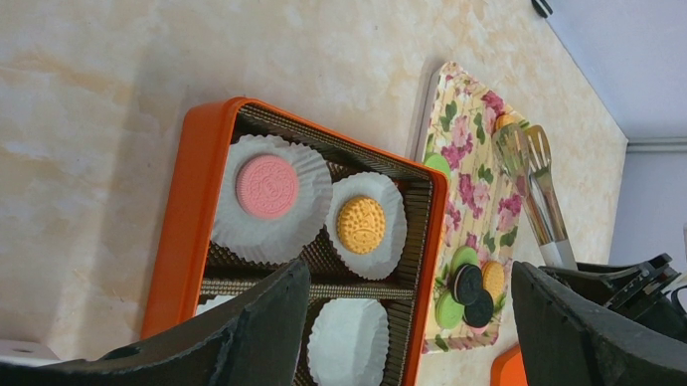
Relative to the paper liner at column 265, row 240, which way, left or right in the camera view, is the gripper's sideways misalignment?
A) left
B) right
B
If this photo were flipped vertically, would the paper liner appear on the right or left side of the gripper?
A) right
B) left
B
